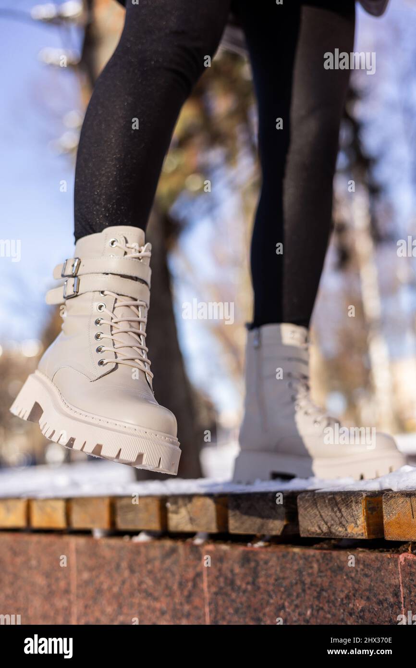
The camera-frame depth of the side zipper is 1.48 meters.
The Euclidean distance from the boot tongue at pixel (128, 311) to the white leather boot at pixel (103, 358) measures 0.07 meters.
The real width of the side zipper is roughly 0.01 meters.
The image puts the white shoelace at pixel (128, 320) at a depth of 1.21 meters.
